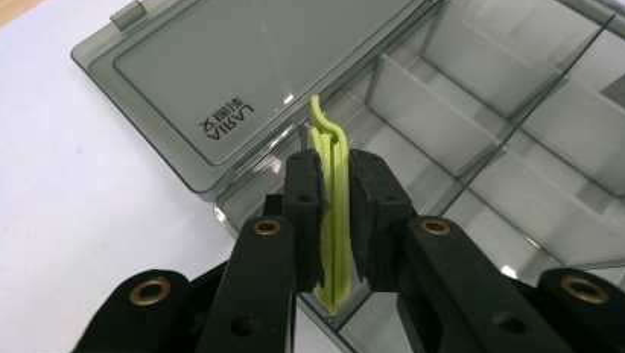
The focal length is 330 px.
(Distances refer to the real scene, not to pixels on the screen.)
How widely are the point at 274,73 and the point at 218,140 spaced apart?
0.052 metres

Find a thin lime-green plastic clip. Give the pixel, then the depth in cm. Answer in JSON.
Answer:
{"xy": [333, 201], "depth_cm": 9.3}

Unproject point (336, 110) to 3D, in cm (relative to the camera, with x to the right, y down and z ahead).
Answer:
(1.3, -3.6, 18.1)

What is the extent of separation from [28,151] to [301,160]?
173 mm

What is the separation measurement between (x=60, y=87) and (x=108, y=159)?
0.060m

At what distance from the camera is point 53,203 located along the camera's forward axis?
0.550 feet

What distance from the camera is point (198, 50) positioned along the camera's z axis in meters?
0.191

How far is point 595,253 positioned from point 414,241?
0.373 feet

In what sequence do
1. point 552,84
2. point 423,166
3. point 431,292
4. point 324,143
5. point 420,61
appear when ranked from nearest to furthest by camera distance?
point 431,292 < point 324,143 < point 552,84 < point 423,166 < point 420,61

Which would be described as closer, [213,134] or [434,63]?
[213,134]

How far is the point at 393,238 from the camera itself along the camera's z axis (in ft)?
0.258

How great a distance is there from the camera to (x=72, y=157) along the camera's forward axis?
17.6 centimetres

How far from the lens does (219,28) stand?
19.8 centimetres

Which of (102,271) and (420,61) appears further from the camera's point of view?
(420,61)

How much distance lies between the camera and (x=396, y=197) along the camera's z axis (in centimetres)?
8.0

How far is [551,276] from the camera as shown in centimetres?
6.1

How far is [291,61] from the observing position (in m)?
0.187

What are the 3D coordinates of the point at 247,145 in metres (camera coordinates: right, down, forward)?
(-0.032, -0.015, 0.162)
